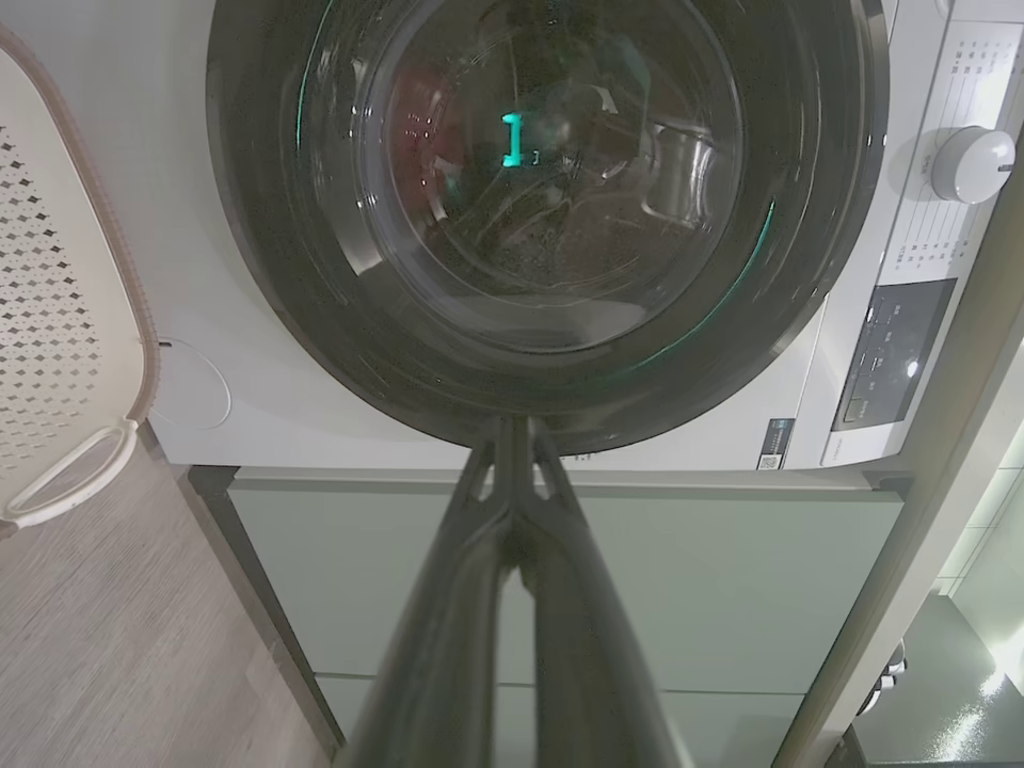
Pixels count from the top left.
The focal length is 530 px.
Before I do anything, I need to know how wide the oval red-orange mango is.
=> I don't see any oval red-orange mango in this image.
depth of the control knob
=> About 37.9 cm.
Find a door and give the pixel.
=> 806,213
